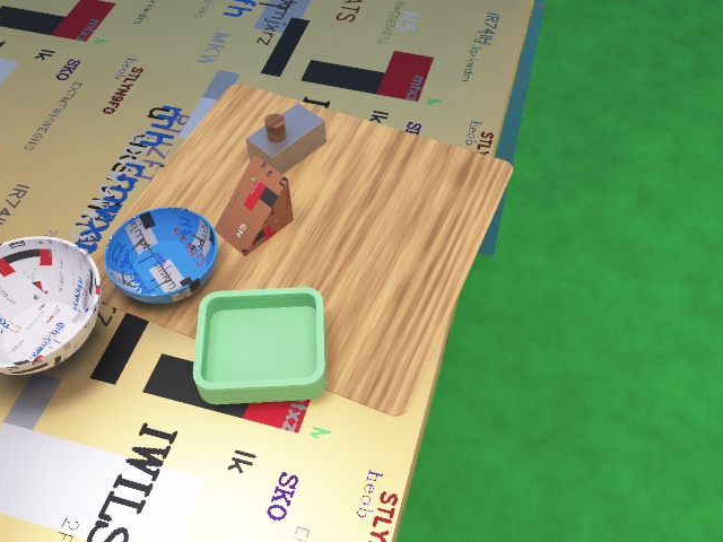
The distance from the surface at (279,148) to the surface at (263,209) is 7.2 cm.
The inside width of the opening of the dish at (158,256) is 8.6 cm.
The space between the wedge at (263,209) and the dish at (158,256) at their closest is 1.9 cm.
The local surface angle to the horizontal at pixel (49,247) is 77°.
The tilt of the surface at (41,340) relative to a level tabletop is 0°.
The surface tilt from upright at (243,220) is 47°.
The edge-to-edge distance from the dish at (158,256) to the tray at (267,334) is 1.2 cm.
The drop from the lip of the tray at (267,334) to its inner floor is 1.8 cm.
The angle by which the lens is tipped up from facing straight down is 36°.
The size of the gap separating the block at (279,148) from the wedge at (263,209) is 2.2 cm.
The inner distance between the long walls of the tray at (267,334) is 7.3 cm.
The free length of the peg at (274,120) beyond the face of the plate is 1.8 cm.
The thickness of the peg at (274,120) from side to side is 1.8 cm.
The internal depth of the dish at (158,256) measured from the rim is 2.7 cm.
